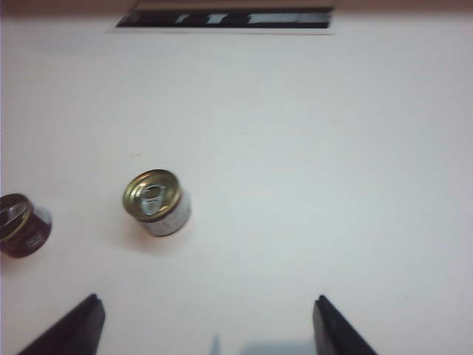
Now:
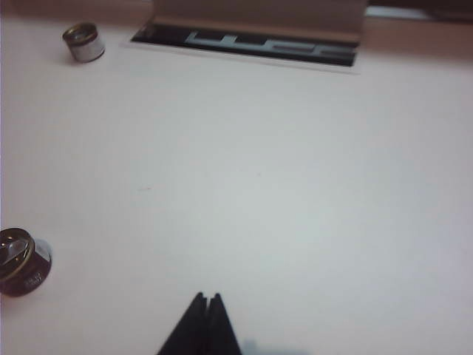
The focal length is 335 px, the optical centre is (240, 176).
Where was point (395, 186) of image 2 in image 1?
[369, 130]
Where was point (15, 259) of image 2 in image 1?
[15, 220]
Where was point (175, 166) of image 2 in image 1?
[162, 133]
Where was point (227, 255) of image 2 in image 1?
[212, 205]
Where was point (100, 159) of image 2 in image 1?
[92, 134]
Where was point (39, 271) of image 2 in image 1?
[39, 233]
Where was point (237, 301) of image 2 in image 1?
[222, 243]
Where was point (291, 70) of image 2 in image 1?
[269, 38]
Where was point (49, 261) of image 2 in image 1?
[48, 224]
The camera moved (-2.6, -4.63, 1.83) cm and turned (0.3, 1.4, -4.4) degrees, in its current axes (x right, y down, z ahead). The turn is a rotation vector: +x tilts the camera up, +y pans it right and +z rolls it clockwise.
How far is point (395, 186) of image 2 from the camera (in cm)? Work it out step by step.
Match in image 1: (369, 130)
Lens distortion: small
Without the rotation = (369, 130) rotated by (-0.3, -1.4, 4.4) degrees = (363, 142)
Disparity in y = 142 - 186 = -44 px
Pixels from centre = 142 - 176 = -34 px
Depth = (focal length * move down - pixels from centre * move ahead) / disparity = (335 * (-4.63) - (-34) * 1.83) / (-44) = (-1551.05 - (-62.22)) / (-44) = -1488.83 / (-44) = 33.8 cm
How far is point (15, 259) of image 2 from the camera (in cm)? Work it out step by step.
Match in image 1: (15, 220)
Lens distortion: small
Without the rotation = (15, 220) rotated by (-0.3, -1.4, 4.4) degrees = (0, 205)
Disparity in y = 205 - 259 = -54 px
Pixels from centre = 205 - 176 = 29 px
Depth = (focal length * move down - pixels from centre * move ahead) / disparity = (335 * (-4.63) - 29 * 1.83) / (-54) = (-1551.05 - 53.07) / (-54) = -1604.12 / (-54) = 29.7 cm
